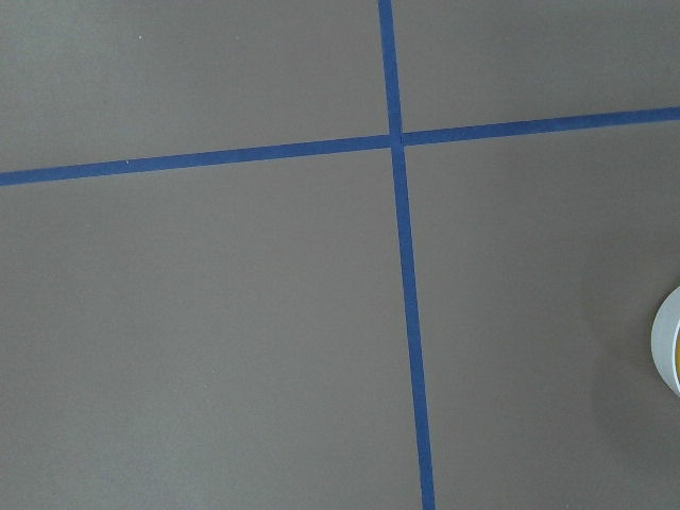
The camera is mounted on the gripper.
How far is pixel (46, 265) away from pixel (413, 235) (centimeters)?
Around 28.7cm

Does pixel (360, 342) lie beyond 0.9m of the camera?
Nope

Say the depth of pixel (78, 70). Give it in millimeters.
Around 378mm

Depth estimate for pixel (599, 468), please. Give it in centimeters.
Around 38.0cm

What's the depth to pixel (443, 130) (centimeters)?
Around 37.2cm

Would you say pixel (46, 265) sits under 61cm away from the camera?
Yep

